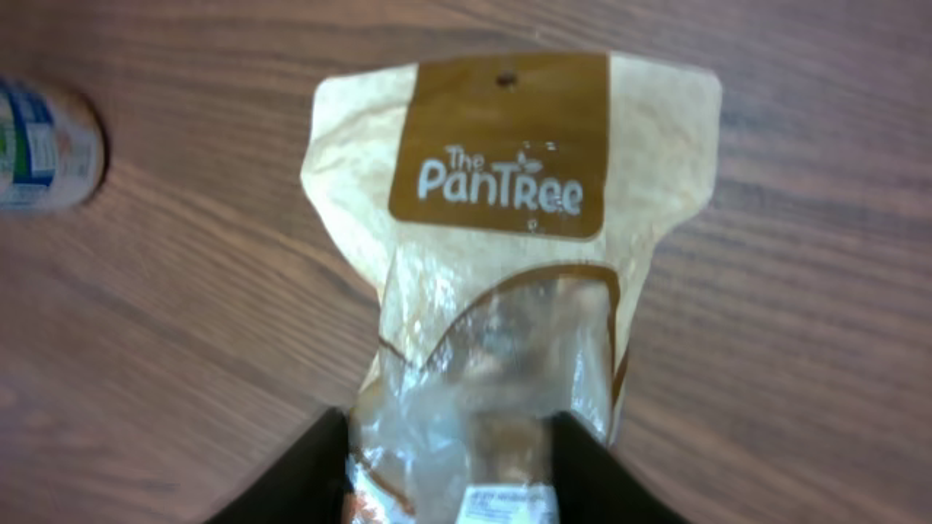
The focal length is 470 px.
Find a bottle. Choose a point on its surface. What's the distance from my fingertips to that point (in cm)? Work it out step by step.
Where the fingertips would meet: pixel (460, 433), depth ≈ 9.5 cm
Bottle: pixel (53, 155), depth ≈ 22.1 cm
Forward = object depth - fingertip depth = 22.1 - 9.5 = 12.6 cm
Right of the fingertips ≈ -19.3 cm
Down from the fingertips ≈ -8.5 cm
Straight-line distance = √(forward² + right² + down²) = √(12.6² + (-19.3)² + (-8.5)²) = 24.6 cm
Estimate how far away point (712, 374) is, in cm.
19.3
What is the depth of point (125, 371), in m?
0.266
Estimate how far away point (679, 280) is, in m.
0.191
